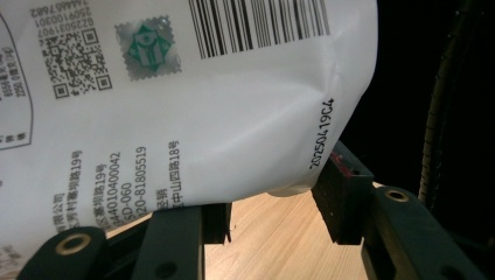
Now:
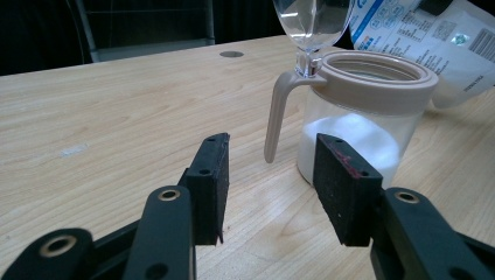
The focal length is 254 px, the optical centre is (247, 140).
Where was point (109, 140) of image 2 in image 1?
out of view
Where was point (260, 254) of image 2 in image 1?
out of view
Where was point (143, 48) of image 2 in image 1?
out of view
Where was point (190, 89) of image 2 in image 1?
out of view
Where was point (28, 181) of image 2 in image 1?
out of view
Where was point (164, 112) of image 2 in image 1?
out of view
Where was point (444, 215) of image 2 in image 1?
out of view
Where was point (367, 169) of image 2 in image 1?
on the gripper
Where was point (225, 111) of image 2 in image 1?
out of view
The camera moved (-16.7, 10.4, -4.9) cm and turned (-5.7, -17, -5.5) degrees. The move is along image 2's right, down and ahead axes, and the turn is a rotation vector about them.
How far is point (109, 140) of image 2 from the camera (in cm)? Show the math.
Same point in image 1: out of view, so can't triangulate
Depth ≈ 25.1 cm
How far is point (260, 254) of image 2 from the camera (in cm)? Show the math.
Same point in image 1: out of view, so can't triangulate
Depth ≈ 15.5 cm
